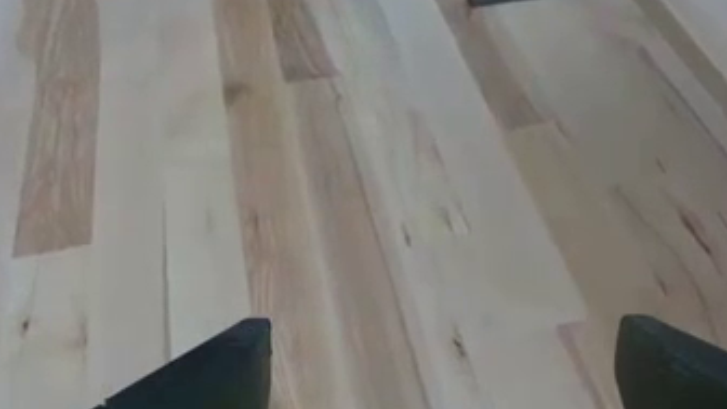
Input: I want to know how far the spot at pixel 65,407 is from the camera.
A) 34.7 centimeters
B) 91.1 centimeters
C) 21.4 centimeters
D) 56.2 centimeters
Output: A)
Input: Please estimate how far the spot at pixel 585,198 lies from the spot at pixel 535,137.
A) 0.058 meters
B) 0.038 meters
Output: A)
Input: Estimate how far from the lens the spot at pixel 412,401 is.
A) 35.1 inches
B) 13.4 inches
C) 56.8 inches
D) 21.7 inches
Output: B)
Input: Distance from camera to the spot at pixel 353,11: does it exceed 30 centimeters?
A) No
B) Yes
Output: B)
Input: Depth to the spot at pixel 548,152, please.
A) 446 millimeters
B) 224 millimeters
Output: A)
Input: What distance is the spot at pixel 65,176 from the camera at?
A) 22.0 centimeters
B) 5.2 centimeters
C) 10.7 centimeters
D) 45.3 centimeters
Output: D)
